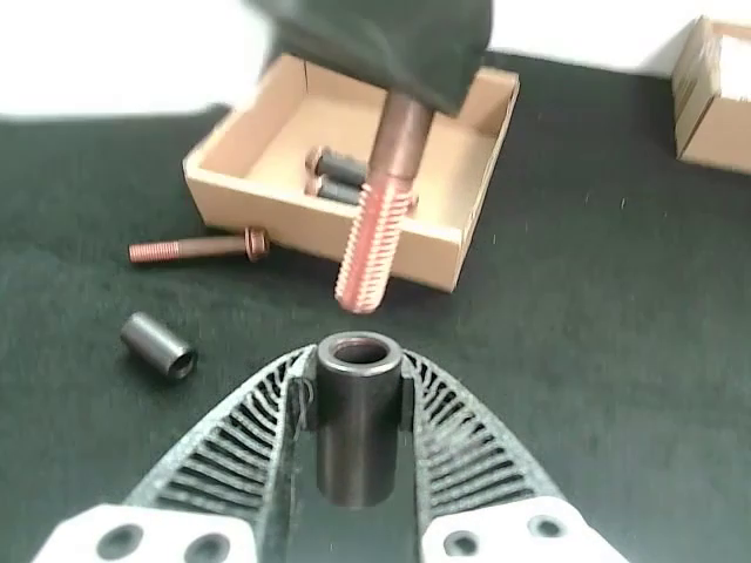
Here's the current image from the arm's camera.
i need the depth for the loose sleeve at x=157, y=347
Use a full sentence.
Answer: The loose sleeve at x=157, y=347 has a depth from the camera of 250 millimetres.
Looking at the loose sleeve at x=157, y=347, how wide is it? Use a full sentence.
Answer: The loose sleeve at x=157, y=347 is approximately 19 millimetres in width.
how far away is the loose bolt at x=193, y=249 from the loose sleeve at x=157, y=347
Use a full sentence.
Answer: Taking depth into account, the loose sleeve at x=157, y=347 and the loose bolt at x=193, y=249 are 70 millimetres apart.
